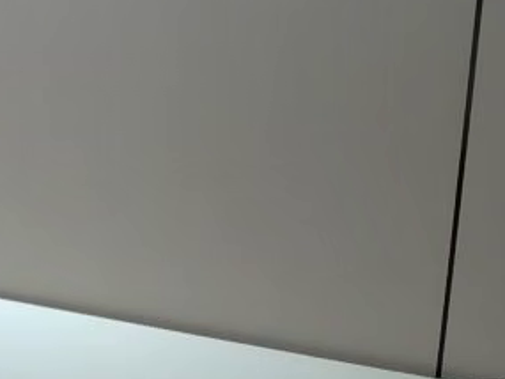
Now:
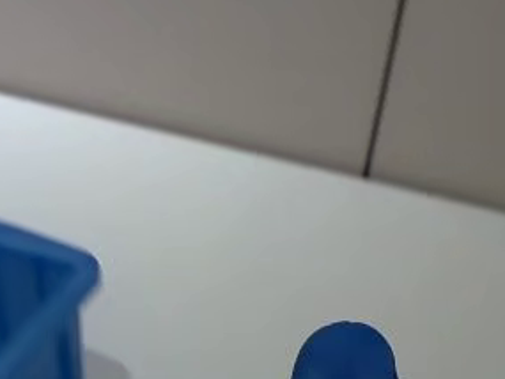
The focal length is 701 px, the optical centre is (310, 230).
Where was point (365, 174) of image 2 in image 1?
[438, 375]
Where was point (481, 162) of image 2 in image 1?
out of view
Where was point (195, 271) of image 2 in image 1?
out of view
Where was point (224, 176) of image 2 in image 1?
out of view
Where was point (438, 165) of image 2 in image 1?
out of view
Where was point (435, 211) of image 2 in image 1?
out of view
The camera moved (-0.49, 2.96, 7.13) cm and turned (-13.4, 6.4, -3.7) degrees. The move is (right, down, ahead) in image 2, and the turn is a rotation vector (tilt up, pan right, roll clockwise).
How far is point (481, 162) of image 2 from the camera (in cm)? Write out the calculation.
Same point in image 1: out of view, so can't triangulate
Depth ≈ 51.0 cm
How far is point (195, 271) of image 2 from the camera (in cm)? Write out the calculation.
Same point in image 1: out of view, so can't triangulate
Depth ≈ 41.8 cm
